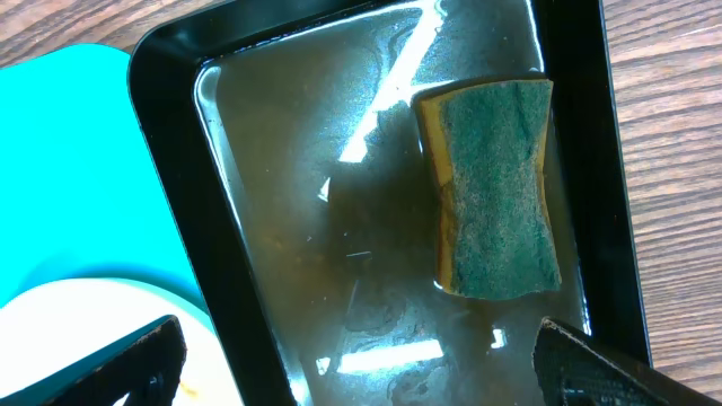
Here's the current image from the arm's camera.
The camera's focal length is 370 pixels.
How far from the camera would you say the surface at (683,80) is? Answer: ~16.7 cm
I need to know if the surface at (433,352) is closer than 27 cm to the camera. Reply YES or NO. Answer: YES
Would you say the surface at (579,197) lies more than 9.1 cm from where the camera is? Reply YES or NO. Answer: YES
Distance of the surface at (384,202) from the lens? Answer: ~19.2 cm
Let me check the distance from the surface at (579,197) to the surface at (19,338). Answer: ~33.4 cm
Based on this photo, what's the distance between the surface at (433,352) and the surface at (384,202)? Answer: ~9.1 cm
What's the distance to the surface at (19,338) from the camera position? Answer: ~22.9 cm
